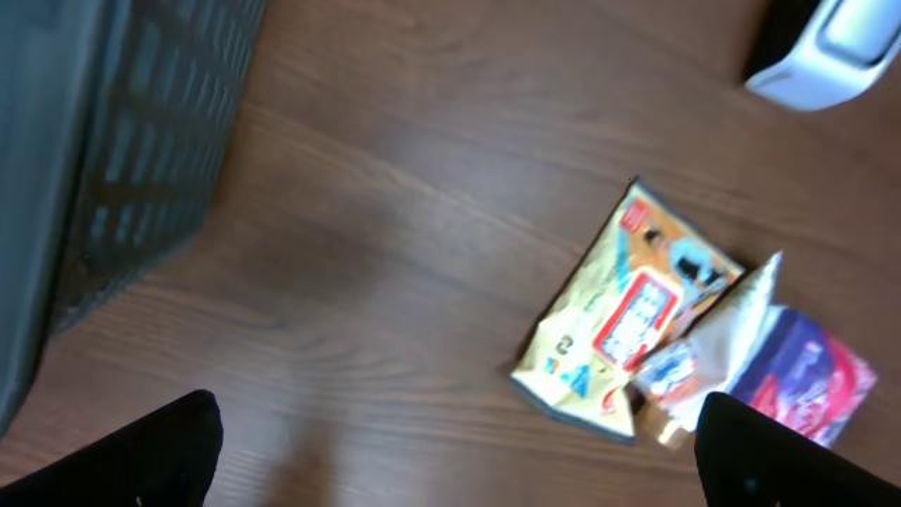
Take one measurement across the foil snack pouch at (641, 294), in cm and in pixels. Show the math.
Actual span ~ 22.1 cm
Endpoints: (559, 419), (688, 225)
Apparent span = sqrt((688 - 559)**2 + (419 - 225)**2) = 233 px
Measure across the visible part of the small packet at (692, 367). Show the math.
Actual span ~ 20.3 cm
Endpoints: (643, 426), (779, 265)
Apparent span = sqrt((779 - 643)**2 + (426 - 265)**2) = 211 px
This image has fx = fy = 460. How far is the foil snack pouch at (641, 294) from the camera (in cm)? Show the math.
Distance from the camera = focal length * actual span / apparent span = 460 * 22.1 / 233 = 43.6 cm
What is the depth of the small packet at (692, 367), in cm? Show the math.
Distance from the camera = focal length * actual span / apparent span = 460 * 20.3 / 211 = 44.3 cm
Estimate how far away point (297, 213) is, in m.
0.391
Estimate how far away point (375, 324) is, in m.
0.413
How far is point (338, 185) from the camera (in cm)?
39.4
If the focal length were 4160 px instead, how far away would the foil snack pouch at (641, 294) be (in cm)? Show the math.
Distance from the camera = focal length * actual span / apparent span = 4160 * 22.1 / 233 = 394.6 cm
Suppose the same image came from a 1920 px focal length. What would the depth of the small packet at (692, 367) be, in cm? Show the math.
Distance from the camera = focal length * actual span / apparent span = 1920 * 20.3 / 211 = 184.7 cm
